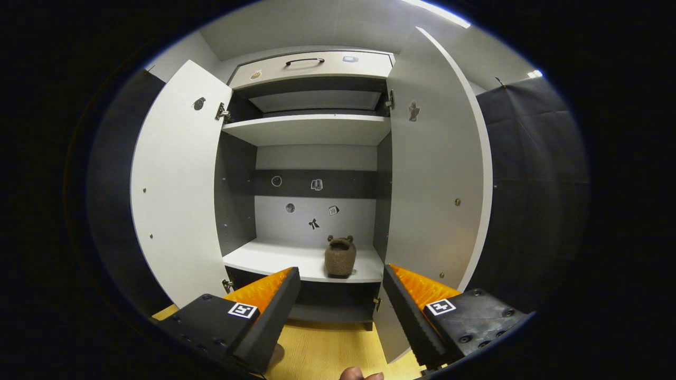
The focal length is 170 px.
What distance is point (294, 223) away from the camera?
68.0cm

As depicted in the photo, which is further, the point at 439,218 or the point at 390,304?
the point at 390,304

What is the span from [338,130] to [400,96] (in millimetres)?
223

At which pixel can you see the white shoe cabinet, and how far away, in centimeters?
(311, 129), 45.8 centimeters

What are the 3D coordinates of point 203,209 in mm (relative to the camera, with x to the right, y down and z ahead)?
(-351, 46, 331)

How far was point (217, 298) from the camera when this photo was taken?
6.3 cm

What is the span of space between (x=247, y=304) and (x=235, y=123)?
0.49 meters

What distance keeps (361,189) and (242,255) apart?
20.64 inches

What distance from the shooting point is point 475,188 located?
119mm

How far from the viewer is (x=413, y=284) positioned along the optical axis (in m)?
0.10

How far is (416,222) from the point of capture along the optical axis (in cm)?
24.3

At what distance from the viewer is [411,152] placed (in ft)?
0.88

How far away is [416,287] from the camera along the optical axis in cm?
9.1

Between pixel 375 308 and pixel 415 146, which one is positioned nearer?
pixel 415 146

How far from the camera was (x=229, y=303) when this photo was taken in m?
0.06

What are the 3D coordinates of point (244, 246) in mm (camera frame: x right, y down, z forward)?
(-355, 226, 539)

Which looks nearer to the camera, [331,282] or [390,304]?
[390,304]

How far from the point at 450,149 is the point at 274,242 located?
0.69 metres
